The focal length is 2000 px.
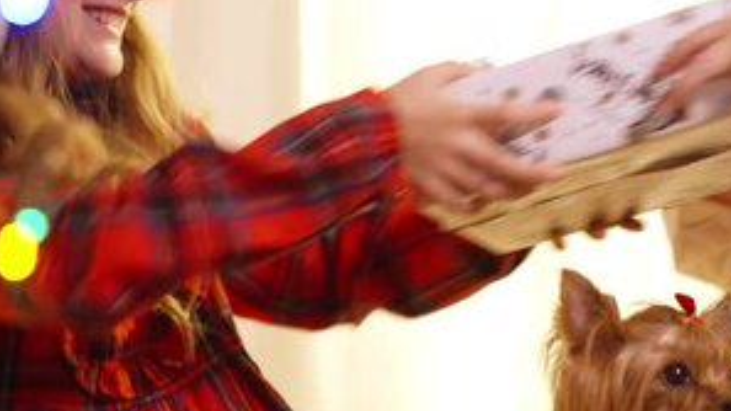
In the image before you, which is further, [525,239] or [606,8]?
[606,8]

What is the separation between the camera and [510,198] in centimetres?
130

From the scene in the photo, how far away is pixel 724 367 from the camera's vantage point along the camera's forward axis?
1.63m

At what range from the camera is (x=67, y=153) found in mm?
1398

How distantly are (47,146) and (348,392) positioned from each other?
50.6 inches

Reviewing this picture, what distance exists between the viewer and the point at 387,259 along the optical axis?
1.60 m

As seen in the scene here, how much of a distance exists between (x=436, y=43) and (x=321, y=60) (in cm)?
18

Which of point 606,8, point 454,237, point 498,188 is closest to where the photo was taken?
point 498,188

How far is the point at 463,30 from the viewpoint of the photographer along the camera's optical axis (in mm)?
2571

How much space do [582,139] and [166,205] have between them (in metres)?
0.27

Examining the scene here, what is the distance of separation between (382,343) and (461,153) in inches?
52.5

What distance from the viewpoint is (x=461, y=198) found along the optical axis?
4.30 ft

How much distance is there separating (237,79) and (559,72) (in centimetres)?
148

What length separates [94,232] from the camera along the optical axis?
1.30 metres

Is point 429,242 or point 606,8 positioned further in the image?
point 606,8

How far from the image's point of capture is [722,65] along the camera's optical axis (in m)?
1.24

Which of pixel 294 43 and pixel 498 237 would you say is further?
pixel 294 43

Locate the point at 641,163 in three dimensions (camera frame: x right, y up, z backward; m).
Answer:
(0.18, 0.03, -1.29)

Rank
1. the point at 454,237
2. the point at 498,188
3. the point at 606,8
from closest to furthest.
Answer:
the point at 498,188 < the point at 454,237 < the point at 606,8

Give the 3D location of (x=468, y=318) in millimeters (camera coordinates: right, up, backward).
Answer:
(131, -143, -2526)

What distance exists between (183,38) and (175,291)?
134 centimetres

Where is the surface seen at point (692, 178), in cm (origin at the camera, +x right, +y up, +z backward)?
(22, 2, -135)

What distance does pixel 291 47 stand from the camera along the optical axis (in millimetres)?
2704
